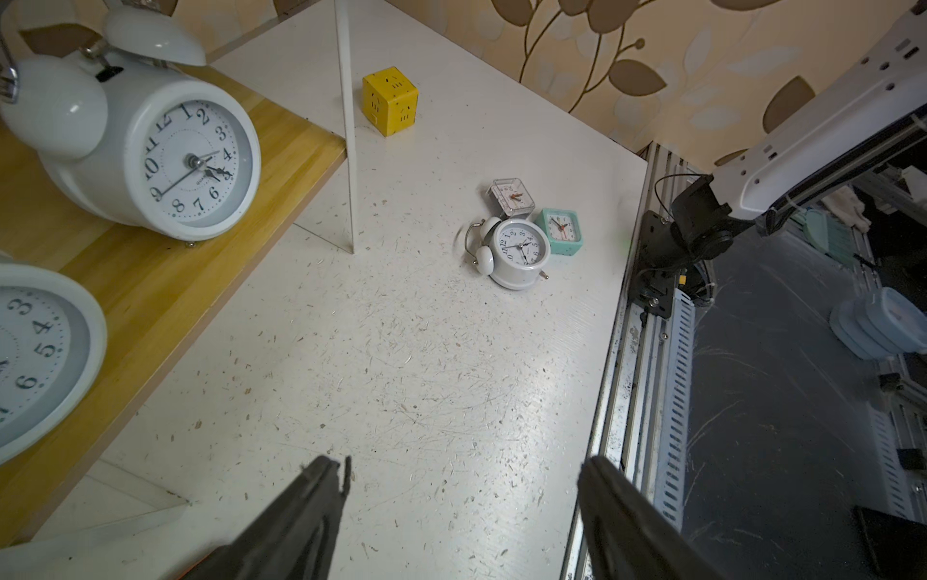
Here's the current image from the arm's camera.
Q1. Left or right: which way does the yellow cube @ (391,95) travel to reach the mint-green square clock in this shot?
A1. Right.

Q2. The mint-green square clock won't move. To reach it, does the yellow cube @ (391,95) go up or down in the image?
A2. Down.

Q3. Quick check: is the yellow cube @ (391,95) more than 200 mm wide?
A3. No.

